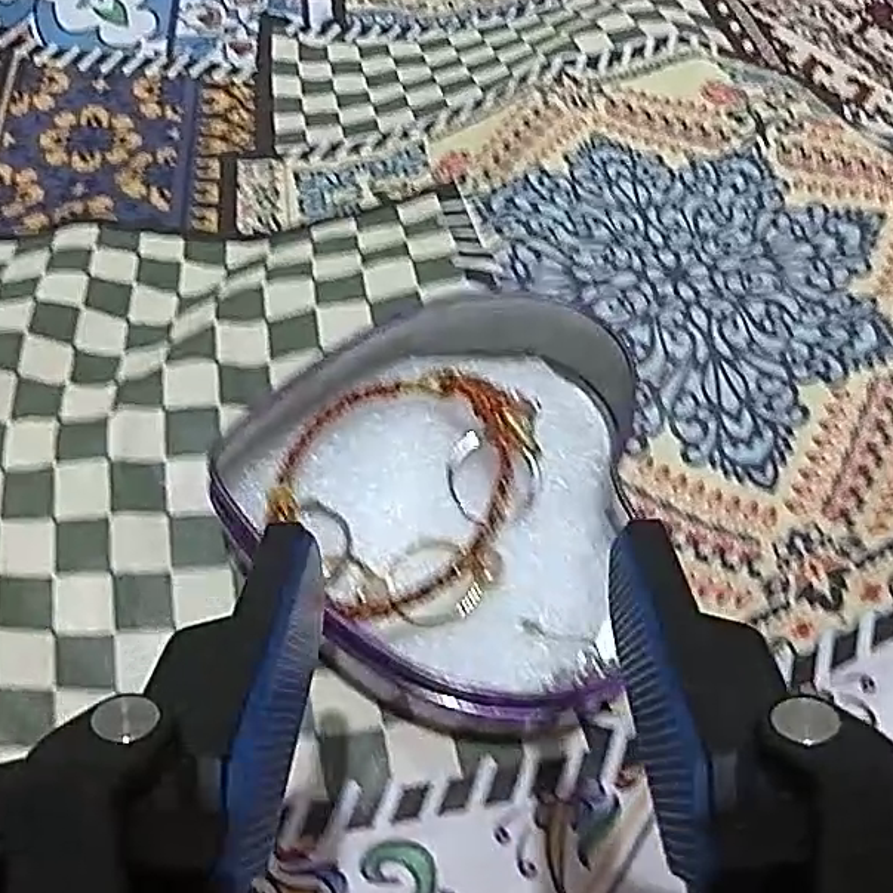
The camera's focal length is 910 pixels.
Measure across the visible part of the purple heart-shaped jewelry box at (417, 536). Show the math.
Physical size ≈ 9.9 cm
Edge pixels: (409, 721), (429, 302)
Size in pixels = sqrt((429 - 409)^2 + (721 - 302)^2) = 419 px
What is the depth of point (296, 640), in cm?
10.3
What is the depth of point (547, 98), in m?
0.333
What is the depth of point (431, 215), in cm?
29.7
